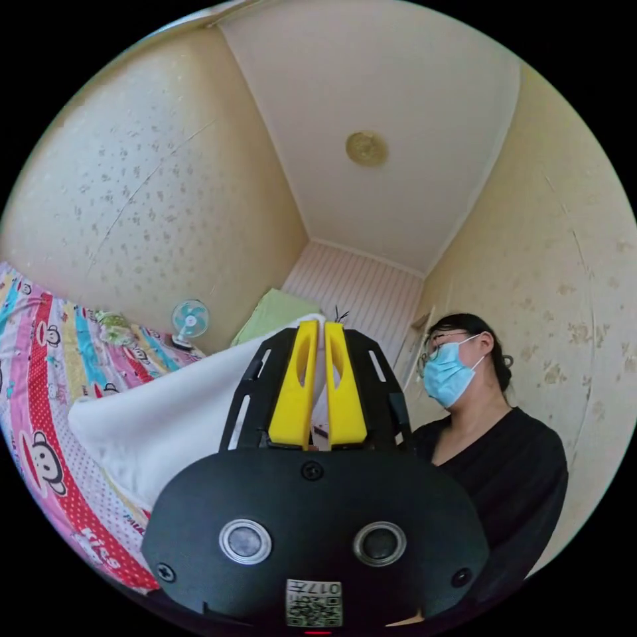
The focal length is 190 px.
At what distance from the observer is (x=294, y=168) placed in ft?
6.216

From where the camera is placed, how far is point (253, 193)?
5.498ft

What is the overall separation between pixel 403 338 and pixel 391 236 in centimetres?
146.4

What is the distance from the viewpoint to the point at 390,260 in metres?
2.836

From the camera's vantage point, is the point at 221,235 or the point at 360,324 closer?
the point at 221,235

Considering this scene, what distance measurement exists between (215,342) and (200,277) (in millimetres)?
804

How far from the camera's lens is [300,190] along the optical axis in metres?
2.212

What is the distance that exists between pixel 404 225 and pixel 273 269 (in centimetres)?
189.7

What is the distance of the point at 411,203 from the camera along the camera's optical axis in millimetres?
1757

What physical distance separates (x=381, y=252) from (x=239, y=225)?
211.5cm

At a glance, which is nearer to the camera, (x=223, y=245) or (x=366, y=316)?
(x=223, y=245)

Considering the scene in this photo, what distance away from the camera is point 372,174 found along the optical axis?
5.364 feet

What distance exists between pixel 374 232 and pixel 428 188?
1053mm

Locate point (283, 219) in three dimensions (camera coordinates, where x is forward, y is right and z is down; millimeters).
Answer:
(2303, -520, -1455)

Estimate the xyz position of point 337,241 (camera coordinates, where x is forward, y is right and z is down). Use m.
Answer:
(2.968, 0.280, -1.406)

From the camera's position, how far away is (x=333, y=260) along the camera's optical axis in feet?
9.899

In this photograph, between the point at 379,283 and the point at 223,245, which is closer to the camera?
the point at 223,245

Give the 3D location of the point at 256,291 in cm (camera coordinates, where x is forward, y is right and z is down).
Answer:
(239.3, -86.1, -45.0)

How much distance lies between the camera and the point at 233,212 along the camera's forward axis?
157.6cm

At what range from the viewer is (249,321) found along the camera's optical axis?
2389 mm

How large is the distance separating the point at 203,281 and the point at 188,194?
32.73 inches
